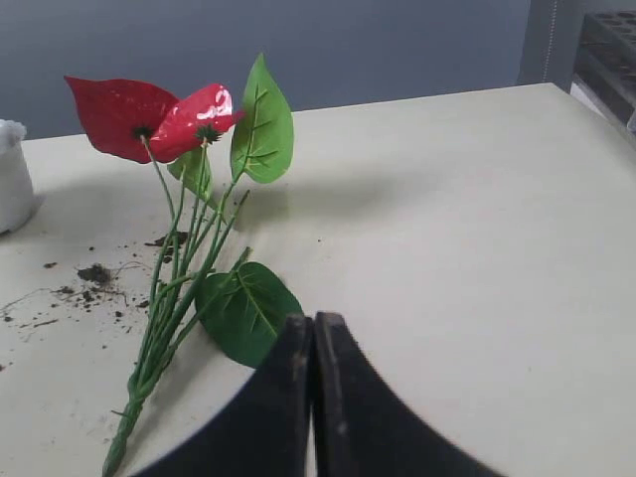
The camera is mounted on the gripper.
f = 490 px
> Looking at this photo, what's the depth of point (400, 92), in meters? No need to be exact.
0.83 m
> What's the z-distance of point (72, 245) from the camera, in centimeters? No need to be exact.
46 cm
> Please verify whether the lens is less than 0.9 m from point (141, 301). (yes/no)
Yes
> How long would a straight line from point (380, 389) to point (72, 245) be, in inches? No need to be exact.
18 in
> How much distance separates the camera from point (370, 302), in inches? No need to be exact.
15 in
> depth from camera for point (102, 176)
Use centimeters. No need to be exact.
57 cm
